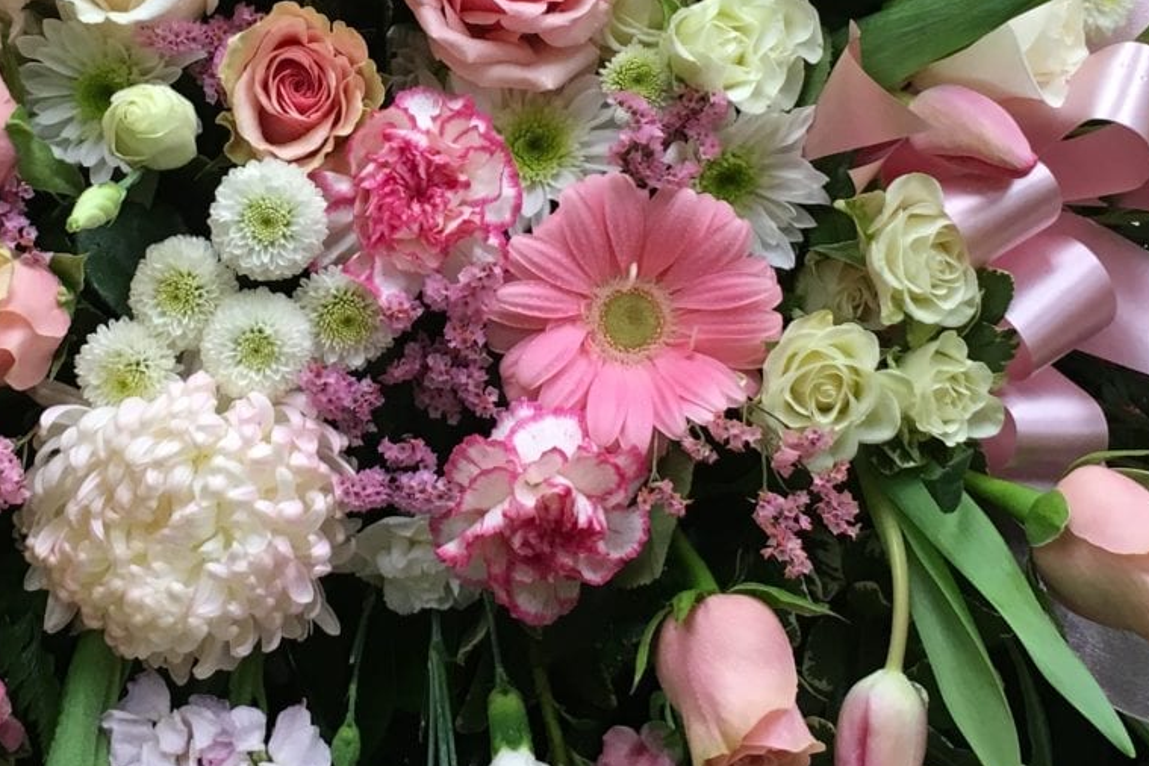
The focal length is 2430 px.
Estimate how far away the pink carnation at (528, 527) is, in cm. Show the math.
Opposite edges: (528, 401), (528, 624)
Physical size ≈ 7.2 cm
Size in the image = 624 − 401 = 223 px
Distance from the camera = focal length × physical size / size in the image = 2430 × 7.2 / 223 = 78.5 cm
